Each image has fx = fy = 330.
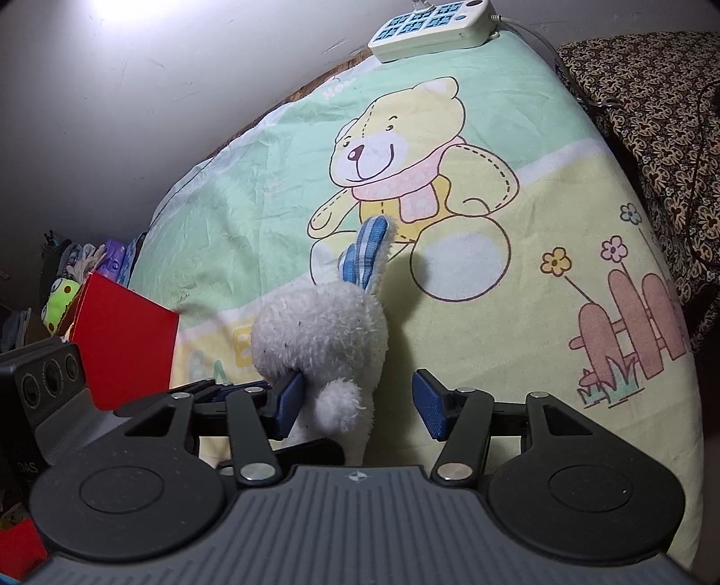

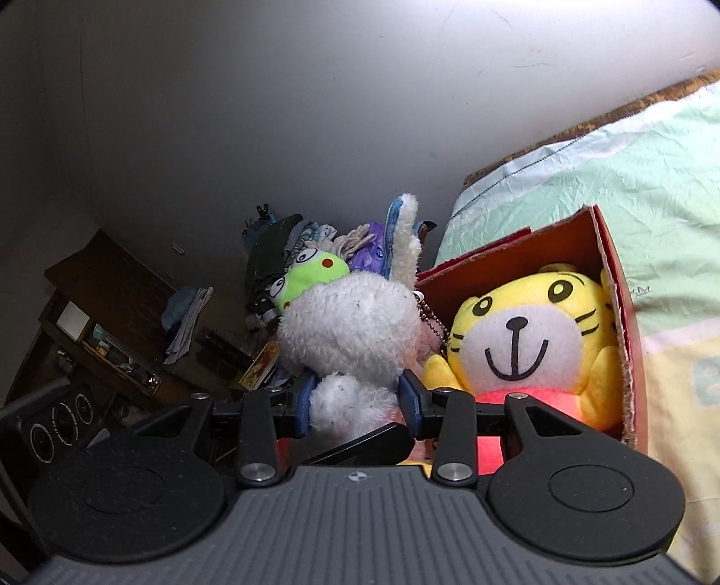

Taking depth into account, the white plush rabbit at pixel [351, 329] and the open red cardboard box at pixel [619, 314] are 12.3 cm apart.
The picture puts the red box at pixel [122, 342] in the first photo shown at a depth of 29.5 cm.
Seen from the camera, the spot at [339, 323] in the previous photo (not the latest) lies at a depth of 13.6 cm.
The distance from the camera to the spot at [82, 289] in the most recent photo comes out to 172.7 cm.
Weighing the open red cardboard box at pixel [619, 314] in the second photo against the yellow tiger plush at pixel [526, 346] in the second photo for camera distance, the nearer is the open red cardboard box.
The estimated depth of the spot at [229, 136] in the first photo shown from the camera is 59.4 cm.
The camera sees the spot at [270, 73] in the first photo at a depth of 48.0 cm.
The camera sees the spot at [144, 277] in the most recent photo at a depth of 217.3 cm.
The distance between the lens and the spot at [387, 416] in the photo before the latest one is 18.3 cm.
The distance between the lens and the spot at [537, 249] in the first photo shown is 17.3 cm.
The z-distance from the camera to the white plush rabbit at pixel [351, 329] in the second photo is 12.7 cm.
